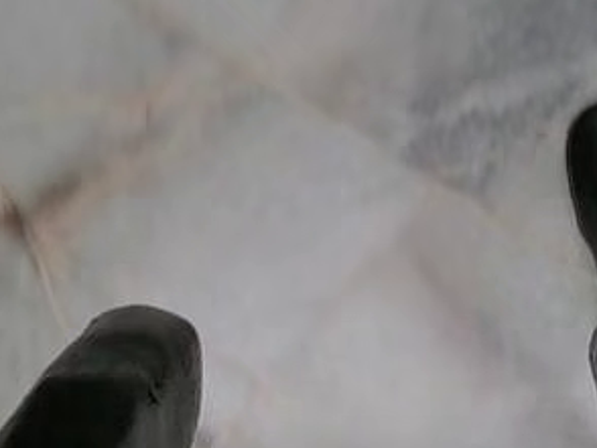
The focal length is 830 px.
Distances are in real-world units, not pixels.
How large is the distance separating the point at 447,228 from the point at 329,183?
0.318 feet

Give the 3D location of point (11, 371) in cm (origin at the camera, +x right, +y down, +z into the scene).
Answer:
(-25.9, 13.6, 76.0)

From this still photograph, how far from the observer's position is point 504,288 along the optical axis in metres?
0.629

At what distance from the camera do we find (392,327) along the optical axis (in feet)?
2.157

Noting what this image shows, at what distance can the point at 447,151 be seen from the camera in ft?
2.043

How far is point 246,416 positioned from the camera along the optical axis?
70.5cm

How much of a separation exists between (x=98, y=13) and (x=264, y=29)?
0.134 meters

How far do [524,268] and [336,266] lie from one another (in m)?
0.147

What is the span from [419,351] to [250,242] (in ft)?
0.529

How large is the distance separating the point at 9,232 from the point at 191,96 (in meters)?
0.210

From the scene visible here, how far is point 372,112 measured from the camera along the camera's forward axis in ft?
2.060

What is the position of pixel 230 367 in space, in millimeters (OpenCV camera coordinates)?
(-57, 123, 700)

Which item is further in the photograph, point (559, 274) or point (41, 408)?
point (559, 274)

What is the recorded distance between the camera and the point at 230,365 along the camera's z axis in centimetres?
69.9

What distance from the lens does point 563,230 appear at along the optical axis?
0.612m

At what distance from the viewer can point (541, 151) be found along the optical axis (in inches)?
23.91

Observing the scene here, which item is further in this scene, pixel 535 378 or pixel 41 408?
pixel 535 378

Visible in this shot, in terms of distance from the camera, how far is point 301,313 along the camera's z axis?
675mm

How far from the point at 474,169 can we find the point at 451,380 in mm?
169

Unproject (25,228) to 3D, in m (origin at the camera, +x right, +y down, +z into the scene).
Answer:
(-0.231, 0.005, 0.724)
